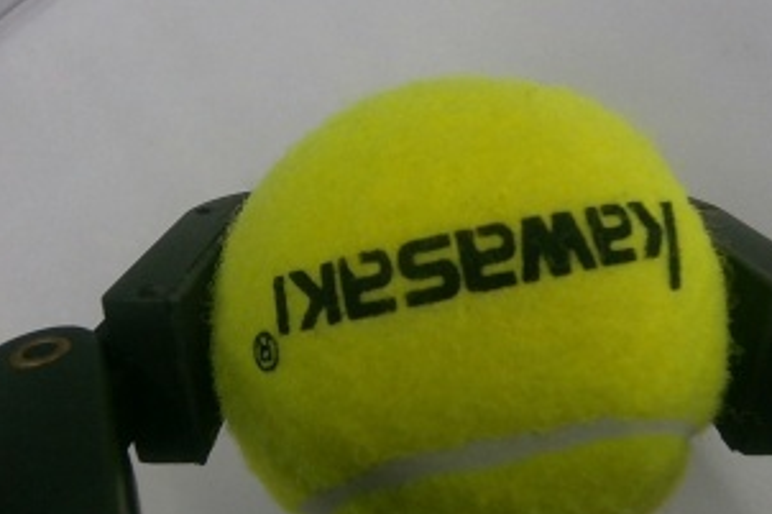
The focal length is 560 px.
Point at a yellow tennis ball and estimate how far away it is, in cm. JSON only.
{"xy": [471, 336], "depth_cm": 5.9}
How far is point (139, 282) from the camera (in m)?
0.074
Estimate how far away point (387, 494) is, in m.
0.061
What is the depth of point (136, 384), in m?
0.073
